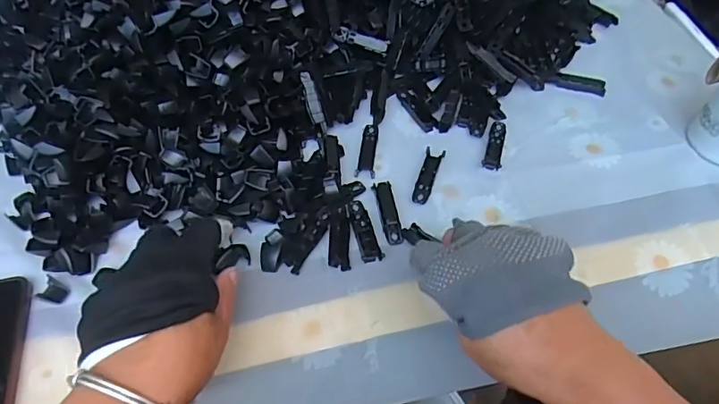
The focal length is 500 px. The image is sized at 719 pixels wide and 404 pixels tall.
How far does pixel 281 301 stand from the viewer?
39.0 cm

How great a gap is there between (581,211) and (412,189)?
0.15m

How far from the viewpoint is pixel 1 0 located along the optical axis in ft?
1.80

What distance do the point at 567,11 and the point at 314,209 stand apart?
38.1cm

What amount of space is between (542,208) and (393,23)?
0.851 ft

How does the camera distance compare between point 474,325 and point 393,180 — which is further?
point 393,180

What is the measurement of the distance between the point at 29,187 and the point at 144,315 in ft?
0.81

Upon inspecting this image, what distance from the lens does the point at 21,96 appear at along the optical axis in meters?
0.49

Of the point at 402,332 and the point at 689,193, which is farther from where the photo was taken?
the point at 689,193

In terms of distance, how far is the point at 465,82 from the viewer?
52.5cm

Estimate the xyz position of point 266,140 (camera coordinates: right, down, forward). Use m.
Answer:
(-0.085, -0.056, 0.462)

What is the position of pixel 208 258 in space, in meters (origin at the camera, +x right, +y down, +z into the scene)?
(-0.099, 0.037, 0.330)

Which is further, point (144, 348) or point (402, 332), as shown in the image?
point (402, 332)

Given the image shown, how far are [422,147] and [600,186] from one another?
16.6 cm

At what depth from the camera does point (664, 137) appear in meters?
0.49

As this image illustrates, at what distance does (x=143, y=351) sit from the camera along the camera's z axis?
0.925ft

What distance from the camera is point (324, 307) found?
1.280 ft

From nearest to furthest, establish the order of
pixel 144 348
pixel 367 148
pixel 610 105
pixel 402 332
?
pixel 144 348 → pixel 402 332 → pixel 367 148 → pixel 610 105

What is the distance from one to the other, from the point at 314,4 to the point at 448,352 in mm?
383

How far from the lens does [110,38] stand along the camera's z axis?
46.9 centimetres

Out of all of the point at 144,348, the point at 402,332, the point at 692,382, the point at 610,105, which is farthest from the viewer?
the point at 692,382

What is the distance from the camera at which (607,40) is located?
592mm

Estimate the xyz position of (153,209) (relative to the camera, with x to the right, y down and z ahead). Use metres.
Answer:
(-0.174, 0.006, 0.423)
